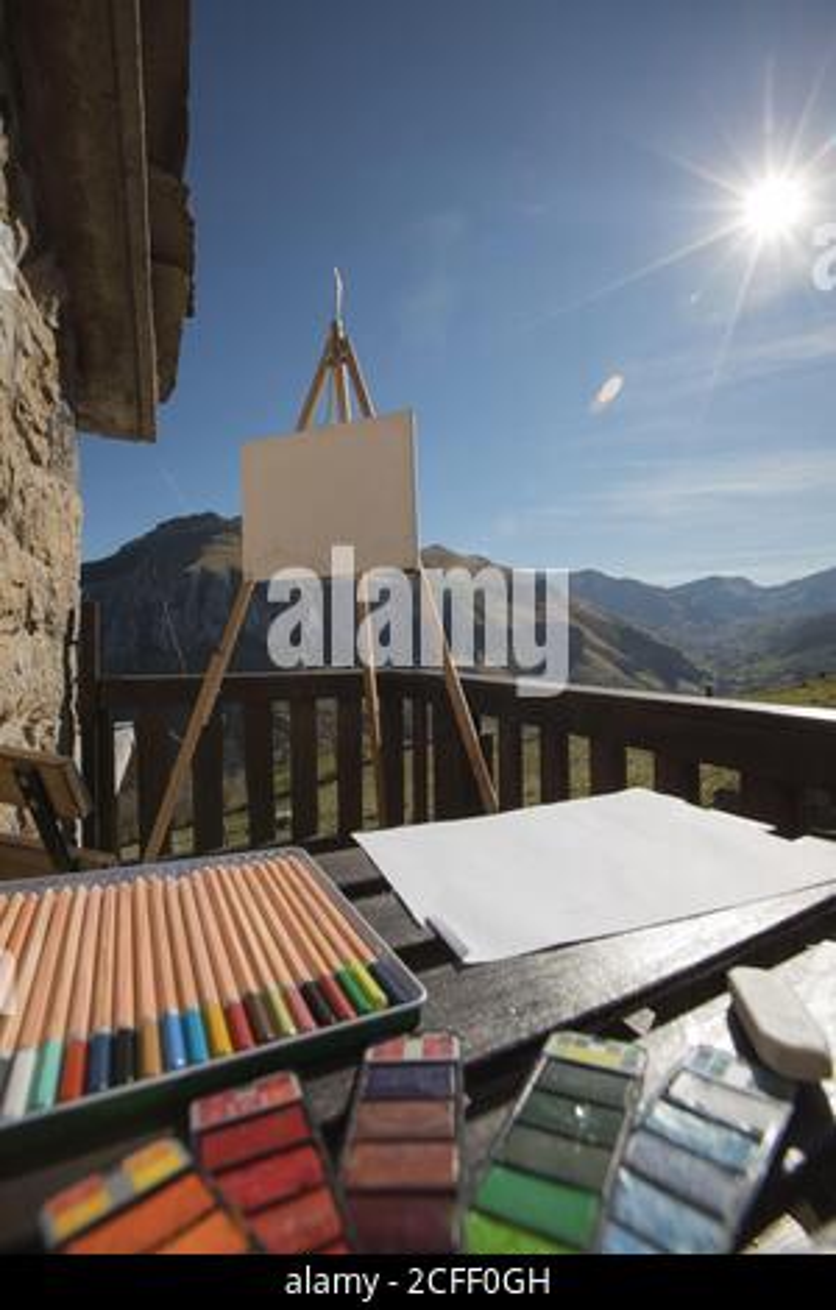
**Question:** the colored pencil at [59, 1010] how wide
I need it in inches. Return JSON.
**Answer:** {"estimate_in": 0.3}

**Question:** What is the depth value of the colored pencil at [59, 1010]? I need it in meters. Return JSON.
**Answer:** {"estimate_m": 0.398}

